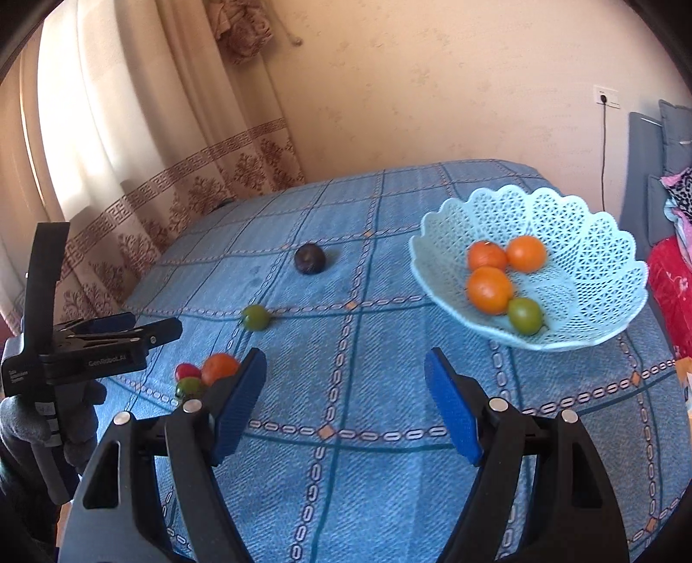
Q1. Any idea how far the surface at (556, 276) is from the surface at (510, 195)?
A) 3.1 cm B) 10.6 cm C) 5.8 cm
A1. B)

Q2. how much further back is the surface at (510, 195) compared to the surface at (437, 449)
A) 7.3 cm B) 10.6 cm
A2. B)

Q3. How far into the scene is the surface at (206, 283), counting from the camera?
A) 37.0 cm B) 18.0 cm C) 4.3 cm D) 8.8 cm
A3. A)

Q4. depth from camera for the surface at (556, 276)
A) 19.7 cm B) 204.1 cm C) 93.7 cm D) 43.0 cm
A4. A)

